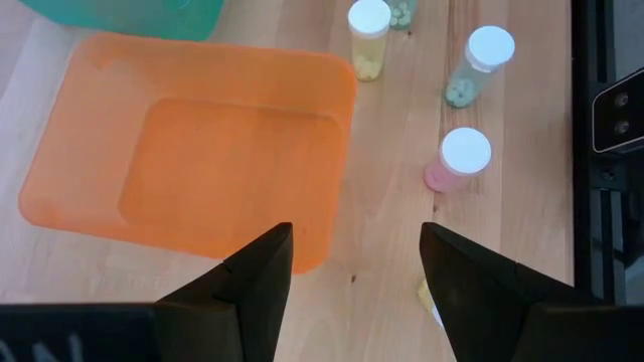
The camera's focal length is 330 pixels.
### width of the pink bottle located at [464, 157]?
2.3 centimetres

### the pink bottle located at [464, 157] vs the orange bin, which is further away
the orange bin

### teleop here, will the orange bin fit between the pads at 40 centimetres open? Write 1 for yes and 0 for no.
1

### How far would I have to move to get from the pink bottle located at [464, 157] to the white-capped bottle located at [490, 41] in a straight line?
7.5 centimetres

